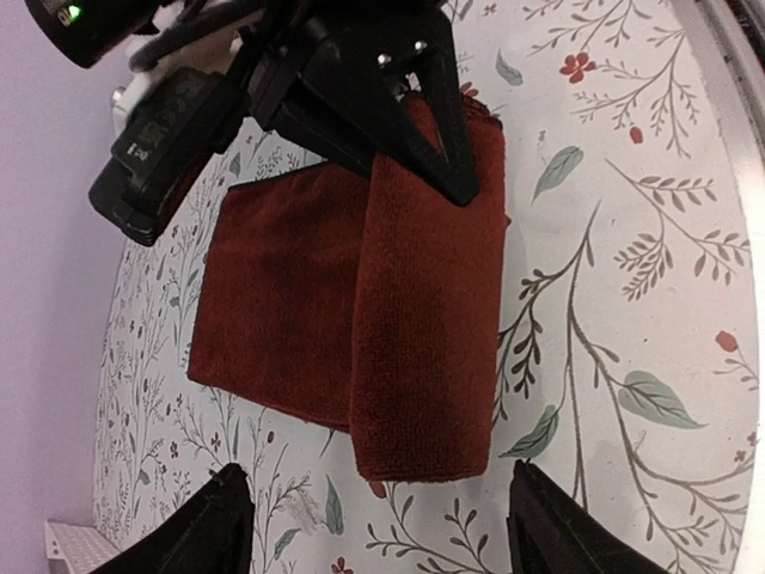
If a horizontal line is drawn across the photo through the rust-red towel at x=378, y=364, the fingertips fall below it.
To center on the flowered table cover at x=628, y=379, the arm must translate right.
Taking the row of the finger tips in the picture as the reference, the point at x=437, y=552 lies below it.
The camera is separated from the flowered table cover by 12 centimeters.
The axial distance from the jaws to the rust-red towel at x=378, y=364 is 4 centimeters.
